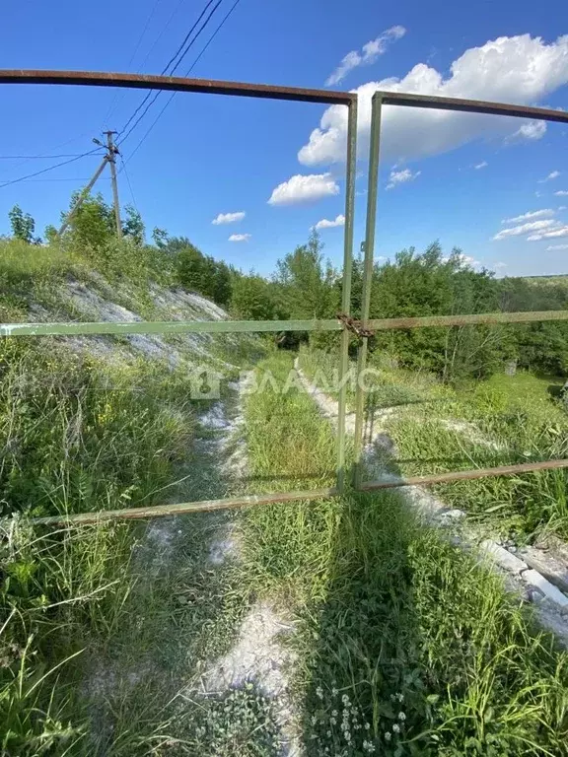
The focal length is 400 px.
Query: Give the true size of the vertical gate post at (368, 276) along its longest axis. A rough figure will do.
Result: 1.6 m.
Query: the depth at the horizontal gate rail at (183, 508)? A rough figure will do.
Result: 1.8 m.
